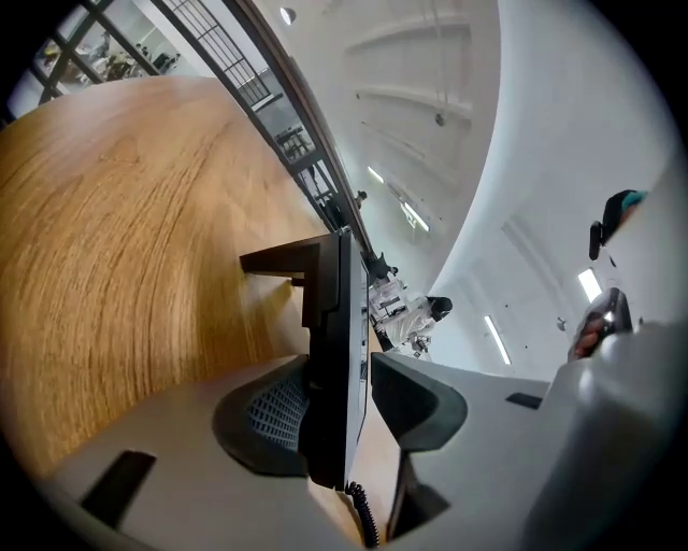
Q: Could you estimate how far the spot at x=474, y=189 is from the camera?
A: 117.7 centimetres
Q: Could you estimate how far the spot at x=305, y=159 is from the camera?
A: 69.5 centimetres
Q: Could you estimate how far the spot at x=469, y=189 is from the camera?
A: 124.0 centimetres
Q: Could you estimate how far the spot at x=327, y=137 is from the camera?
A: 62.6 centimetres
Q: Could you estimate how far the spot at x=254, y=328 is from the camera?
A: 12.8 centimetres
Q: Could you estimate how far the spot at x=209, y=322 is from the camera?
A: 9.0 centimetres
